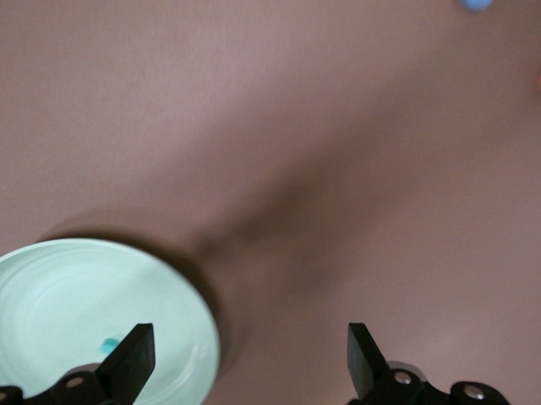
Operator: Along the line the hand is pointing, how far ahead of the fingertips does the green plate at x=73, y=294 lie? Report lengths in cm.
Robot: 9.4 cm.
Operator: Side offset from my fingertips to the green plate? Report lengths in cm.
Robot: Left: 14.9 cm.
